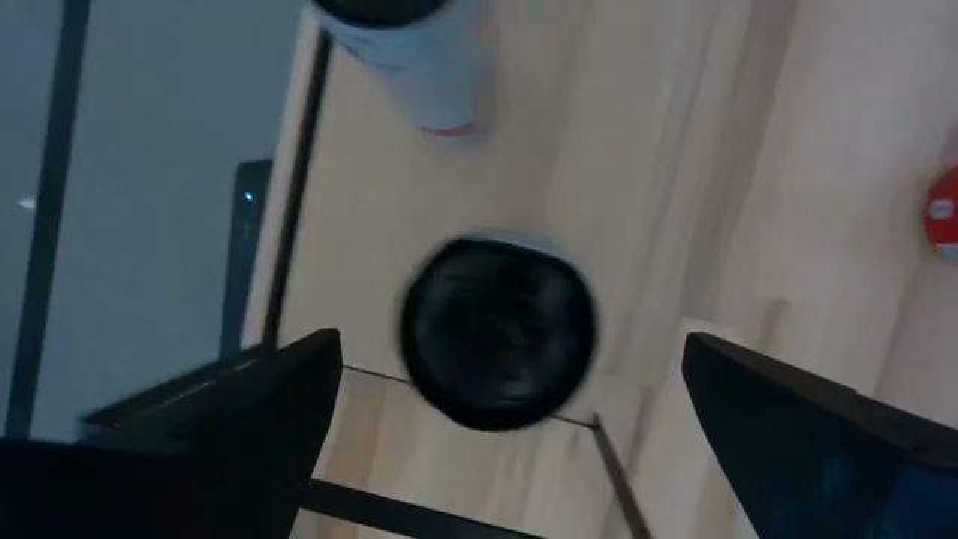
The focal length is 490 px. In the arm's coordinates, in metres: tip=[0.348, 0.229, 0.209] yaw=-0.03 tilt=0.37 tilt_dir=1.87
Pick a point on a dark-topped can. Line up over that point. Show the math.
Dark-topped can: pixel (499, 330)
Where the gripper would land: (529, 347)
Offset right in the picture ~ -0.007 m
Offset up in the picture ~ 0.005 m
Picture right, in the arm's axes = (cos(yaw), sin(yaw)) = (cos(-0.03), sin(-0.03)) = (1.000, -0.030)
Picture up, in the arm's axes = (-sin(yaw), cos(yaw)) = (0.030, 1.000)
Move = offset right * picture right + offset up * picture up = -0.007 * (1.000, -0.030) + 0.005 * (0.030, 1.000) = (-0.007, 0.005) m
New position = tip + move = (0.348, 0.229) + (-0.007, 0.005) = (0.341, 0.234) m
Length of the move = sqrt((-0.007)**2 + 0.005**2) = 0.009 m
Lined up before the move (within 0.02 m)? 0.009 < 0.02, so yes
